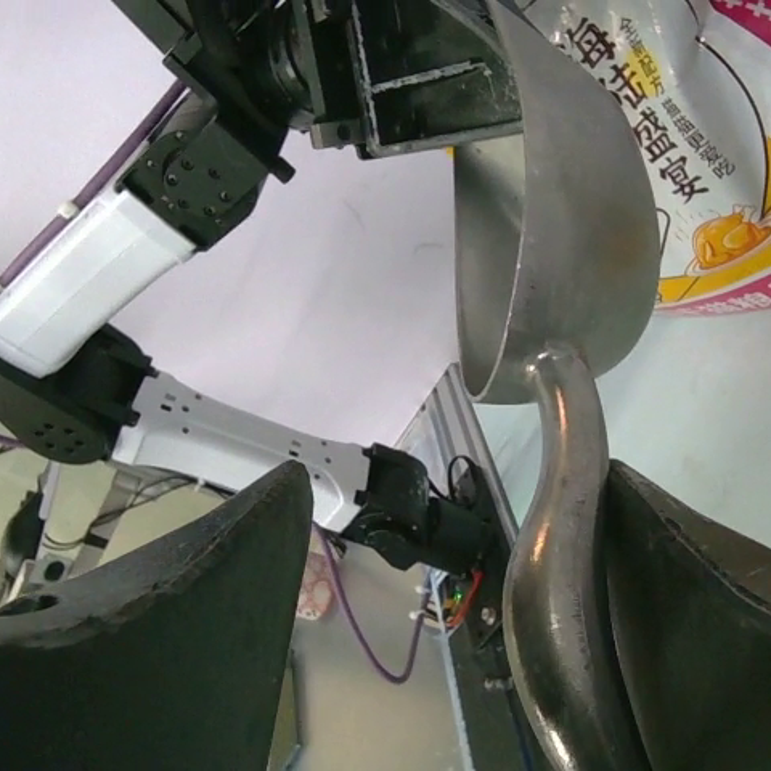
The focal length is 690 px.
The gap from the gripper tips to the scoop is around 5.5 cm.
